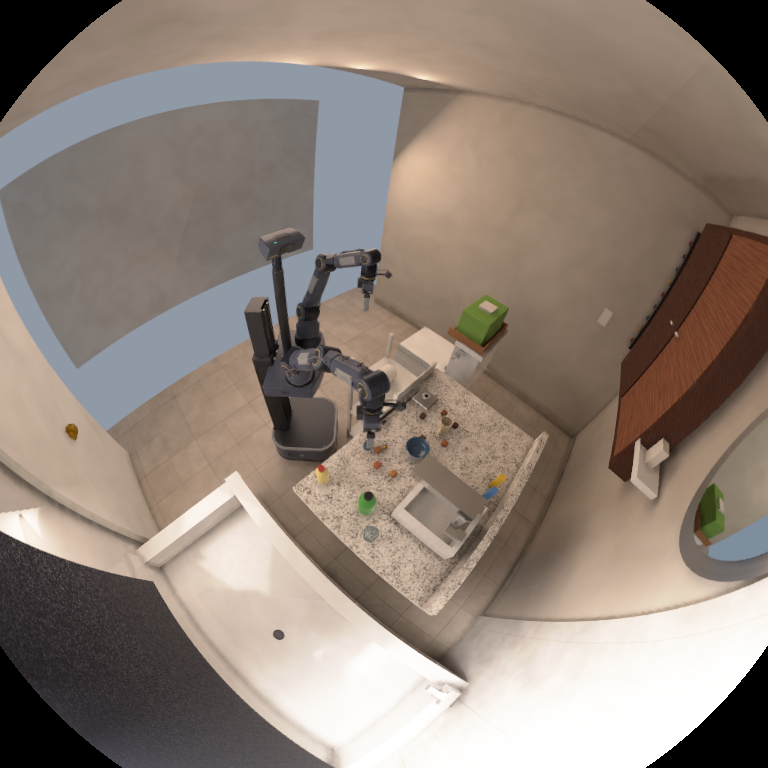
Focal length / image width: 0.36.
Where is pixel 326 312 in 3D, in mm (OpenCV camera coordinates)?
(-707, -879, 3320)

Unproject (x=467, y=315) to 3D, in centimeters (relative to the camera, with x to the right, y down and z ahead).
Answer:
(54.0, -44.3, 172.2)

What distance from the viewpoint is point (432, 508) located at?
111.3 centimetres

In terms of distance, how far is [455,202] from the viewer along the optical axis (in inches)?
84.07

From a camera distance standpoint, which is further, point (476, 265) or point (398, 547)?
point (476, 265)

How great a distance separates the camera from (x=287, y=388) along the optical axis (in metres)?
1.361

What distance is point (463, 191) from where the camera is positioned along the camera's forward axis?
2.018 metres

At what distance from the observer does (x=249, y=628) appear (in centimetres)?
105.9

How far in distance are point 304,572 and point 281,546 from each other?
17.9cm

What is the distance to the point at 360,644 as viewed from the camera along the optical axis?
111.1 cm

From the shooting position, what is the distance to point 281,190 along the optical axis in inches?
130.67

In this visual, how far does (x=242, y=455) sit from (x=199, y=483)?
1.447ft

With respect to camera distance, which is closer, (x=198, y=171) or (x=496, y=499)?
(x=496, y=499)

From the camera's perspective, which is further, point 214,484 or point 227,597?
point 214,484

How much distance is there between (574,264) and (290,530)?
2937 mm

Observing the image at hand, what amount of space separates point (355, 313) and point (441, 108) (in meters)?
2.529

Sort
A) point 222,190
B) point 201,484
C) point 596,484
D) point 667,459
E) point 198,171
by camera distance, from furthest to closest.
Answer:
point 222,190, point 198,171, point 201,484, point 596,484, point 667,459

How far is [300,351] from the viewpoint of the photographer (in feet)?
3.757

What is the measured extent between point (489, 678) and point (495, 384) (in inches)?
104.48

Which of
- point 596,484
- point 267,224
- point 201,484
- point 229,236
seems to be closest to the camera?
point 596,484

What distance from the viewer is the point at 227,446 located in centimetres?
202.9

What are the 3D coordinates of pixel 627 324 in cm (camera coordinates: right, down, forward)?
(196.7, -48.1, 162.4)

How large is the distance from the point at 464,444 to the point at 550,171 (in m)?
2.107
